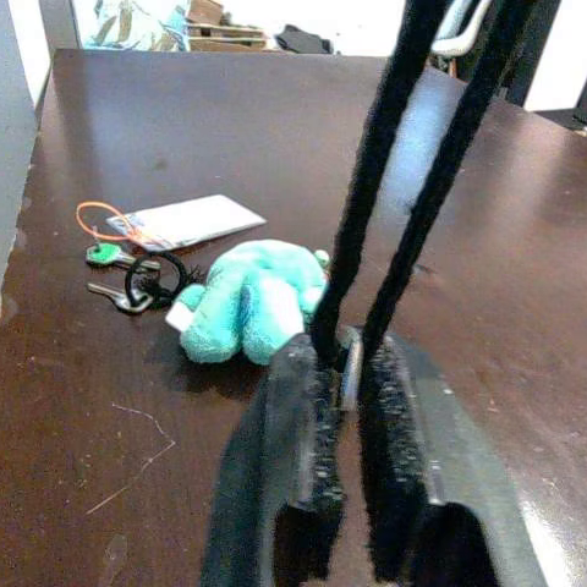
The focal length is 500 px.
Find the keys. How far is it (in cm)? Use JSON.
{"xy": [135, 301], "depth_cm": 29.4}
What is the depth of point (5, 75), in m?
0.604
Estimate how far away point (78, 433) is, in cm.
22.2
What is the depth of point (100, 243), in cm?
34.2
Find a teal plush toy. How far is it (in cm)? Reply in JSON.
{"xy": [253, 302], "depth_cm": 25.1}
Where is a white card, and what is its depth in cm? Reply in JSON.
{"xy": [186, 223], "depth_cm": 37.4}
